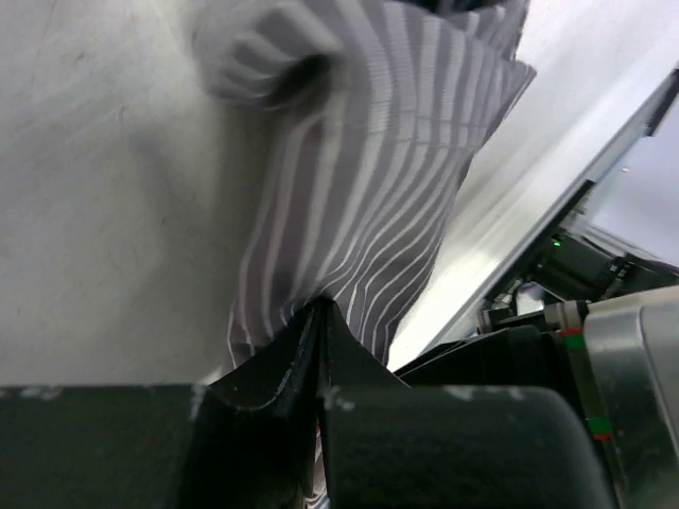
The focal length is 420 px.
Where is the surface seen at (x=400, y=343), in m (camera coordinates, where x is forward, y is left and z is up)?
(0.271, -0.041, -0.054)

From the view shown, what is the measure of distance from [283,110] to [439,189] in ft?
0.206

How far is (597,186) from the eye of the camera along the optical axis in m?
0.542

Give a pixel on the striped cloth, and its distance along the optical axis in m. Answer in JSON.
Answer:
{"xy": [361, 191], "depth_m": 0.109}

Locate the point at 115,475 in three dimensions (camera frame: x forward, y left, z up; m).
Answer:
(0.029, 0.016, -0.015)

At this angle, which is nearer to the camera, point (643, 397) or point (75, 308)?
point (75, 308)

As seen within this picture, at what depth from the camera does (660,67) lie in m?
0.400

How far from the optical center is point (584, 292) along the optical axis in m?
0.407

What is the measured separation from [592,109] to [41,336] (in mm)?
351

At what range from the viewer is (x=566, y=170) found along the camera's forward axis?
0.349 m

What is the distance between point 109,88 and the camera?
2.59 inches

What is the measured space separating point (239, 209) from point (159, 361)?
47 mm

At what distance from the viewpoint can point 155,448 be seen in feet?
0.100

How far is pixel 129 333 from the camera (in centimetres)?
9.8

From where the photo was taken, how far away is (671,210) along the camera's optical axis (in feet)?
2.072

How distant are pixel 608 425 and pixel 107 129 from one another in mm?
138

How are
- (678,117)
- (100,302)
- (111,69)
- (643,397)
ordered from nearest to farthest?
(111,69) < (100,302) < (643,397) < (678,117)

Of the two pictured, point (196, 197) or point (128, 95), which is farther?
point (196, 197)
